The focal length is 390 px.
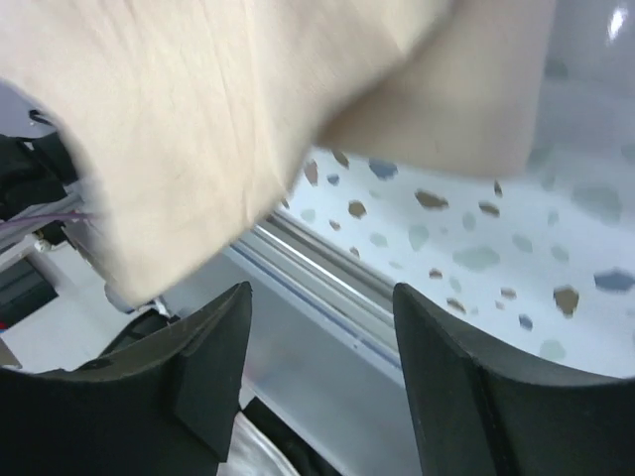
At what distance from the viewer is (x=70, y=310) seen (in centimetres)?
255.1

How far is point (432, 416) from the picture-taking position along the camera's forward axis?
9.8 centimetres

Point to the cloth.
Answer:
[189,119]

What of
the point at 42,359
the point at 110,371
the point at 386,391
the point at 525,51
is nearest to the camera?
the point at 110,371

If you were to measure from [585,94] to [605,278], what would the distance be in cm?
8.3

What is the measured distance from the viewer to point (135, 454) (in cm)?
6.3

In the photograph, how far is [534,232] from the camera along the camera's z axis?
18.0 centimetres

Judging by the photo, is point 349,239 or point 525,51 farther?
point 349,239

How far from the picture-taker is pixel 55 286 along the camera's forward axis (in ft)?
8.614

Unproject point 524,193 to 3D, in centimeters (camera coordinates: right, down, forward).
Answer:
(8.8, -2.2, 17.2)

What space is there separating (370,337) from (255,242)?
0.467 feet

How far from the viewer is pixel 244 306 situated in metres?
0.138

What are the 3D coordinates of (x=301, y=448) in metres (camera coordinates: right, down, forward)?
(-0.057, 0.477, 0.904)

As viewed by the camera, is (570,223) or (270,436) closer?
(570,223)

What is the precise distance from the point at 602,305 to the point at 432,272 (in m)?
0.090

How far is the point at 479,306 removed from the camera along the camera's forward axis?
0.766 feet

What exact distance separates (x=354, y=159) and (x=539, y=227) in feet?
0.344

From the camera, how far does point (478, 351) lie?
0.082 meters
